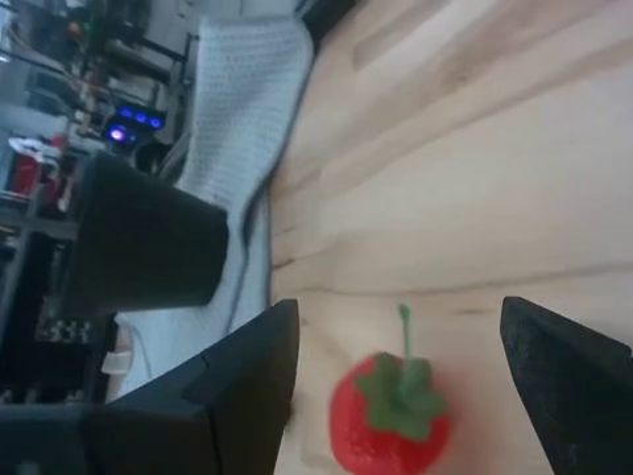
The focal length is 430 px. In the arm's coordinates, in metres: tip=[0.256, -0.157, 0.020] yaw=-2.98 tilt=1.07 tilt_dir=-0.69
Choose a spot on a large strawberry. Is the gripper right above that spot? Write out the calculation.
Large strawberry: pixel (389, 417)
Going straight down, the gripper lands at: (496, 328)
Gap right in the picture ≈ -0.016 m
Gap up in the picture ≈ -0.026 m
Picture right, in the arm's axes = (cos(yaw), sin(yaw)) = (cos(-2.98), sin(-2.98)) = (-0.987, -0.161)
Picture up, in the arm's axes = (-sin(yaw), cos(yaw)) = (0.161, -0.987)
Move = gap right × picture right + gap up × picture up = -0.016 × (-0.987, -0.161) + (-0.026) × (0.161, -0.987) = (0.012, 0.028) m
Target = tip + move = (0.256, -0.157) + (0.012, 0.028) = (0.268, -0.129) m
Distance to move = √(0.012² + 0.028²) = 0.030 m
Lined up (within 0.02 m)? 0.030 ≥ 0.02, so no
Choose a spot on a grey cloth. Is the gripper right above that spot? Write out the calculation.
Grey cloth: pixel (255, 53)
Going straight down, the gripper lands at: (496, 328)
Gap right in the picture ≈ -0.146 m
Gap up in the picture ≈ 0.203 m
Picture right, in the arm's axes = (cos(yaw), sin(yaw)) = (cos(-2.98), sin(-2.98)) = (-0.987, -0.161)
Picture up, in the arm's axes = (-sin(yaw), cos(yaw)) = (0.161, -0.987)
Move = gap right × picture right + gap up × picture up = -0.146 × (-0.987, -0.161) + 0.203 × (0.161, -0.987) = (0.177, -0.177) m
Target = tip + move = (0.256, -0.157) + (0.177, -0.177) = (0.433, -0.334) m
Distance to move = √(0.177² + (-0.177)²) = 0.250 m
Lined up (within 0.02 m)? 0.250 ≥ 0.02, so no
